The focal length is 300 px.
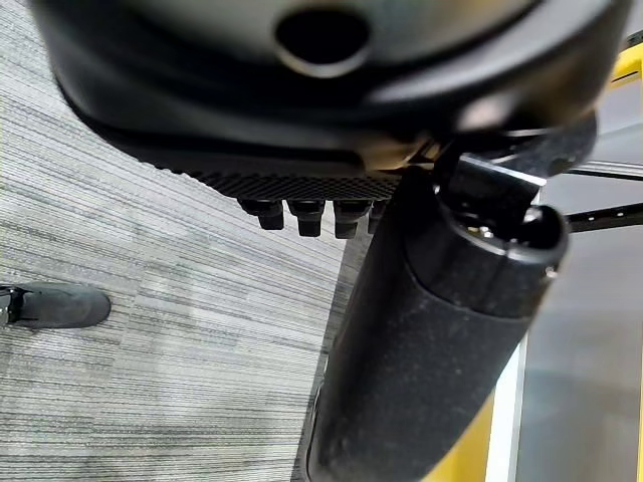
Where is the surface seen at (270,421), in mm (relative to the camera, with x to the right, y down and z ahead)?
(-134, 350, 636)

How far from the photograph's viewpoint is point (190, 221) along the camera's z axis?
0.572 meters

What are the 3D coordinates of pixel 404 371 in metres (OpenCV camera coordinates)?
(0.015, 0.026, 0.067)

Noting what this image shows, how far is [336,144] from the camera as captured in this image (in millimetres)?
55

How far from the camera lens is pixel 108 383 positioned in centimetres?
49.0

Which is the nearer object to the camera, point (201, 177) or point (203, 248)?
point (201, 177)

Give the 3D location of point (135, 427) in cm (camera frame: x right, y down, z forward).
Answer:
(-33.2, 28.9, 50.5)

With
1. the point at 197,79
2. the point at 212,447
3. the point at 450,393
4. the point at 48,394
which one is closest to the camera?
the point at 197,79

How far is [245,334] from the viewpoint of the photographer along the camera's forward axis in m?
0.617

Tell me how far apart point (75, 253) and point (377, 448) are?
22.85 inches

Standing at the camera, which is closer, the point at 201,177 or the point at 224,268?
the point at 201,177

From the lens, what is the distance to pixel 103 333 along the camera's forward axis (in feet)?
1.609

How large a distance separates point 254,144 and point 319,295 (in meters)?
0.689

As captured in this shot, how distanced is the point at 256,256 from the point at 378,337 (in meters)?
0.602

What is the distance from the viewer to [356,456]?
0.261 ft

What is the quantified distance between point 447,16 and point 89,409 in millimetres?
652

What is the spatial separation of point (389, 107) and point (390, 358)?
5.0 centimetres

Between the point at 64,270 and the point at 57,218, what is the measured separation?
81 mm

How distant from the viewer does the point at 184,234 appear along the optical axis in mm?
564

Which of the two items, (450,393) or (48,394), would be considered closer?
(450,393)

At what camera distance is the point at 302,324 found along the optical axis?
27.47 inches

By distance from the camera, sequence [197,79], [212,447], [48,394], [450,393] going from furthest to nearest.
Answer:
[212,447], [48,394], [450,393], [197,79]

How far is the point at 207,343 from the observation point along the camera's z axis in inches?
22.61
